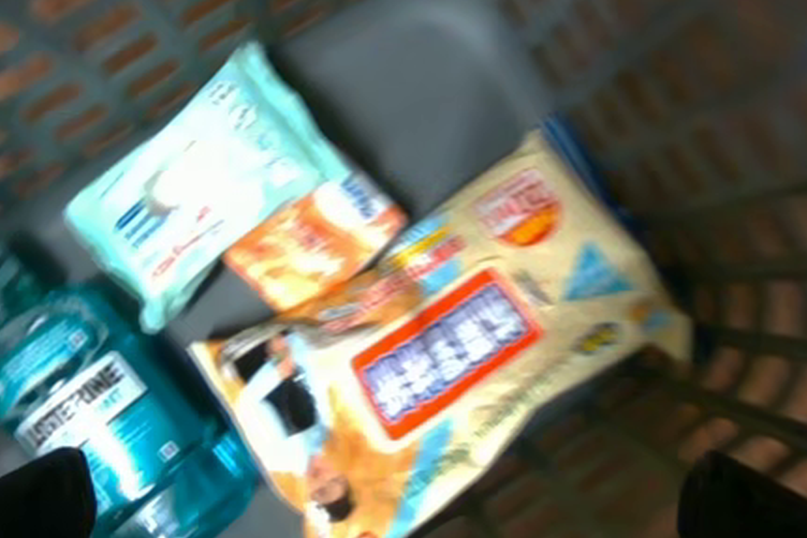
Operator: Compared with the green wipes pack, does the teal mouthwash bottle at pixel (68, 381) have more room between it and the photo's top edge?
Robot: yes
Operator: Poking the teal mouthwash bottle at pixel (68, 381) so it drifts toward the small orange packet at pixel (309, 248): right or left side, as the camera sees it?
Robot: left
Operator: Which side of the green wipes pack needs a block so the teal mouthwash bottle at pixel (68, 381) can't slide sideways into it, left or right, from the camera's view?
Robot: left
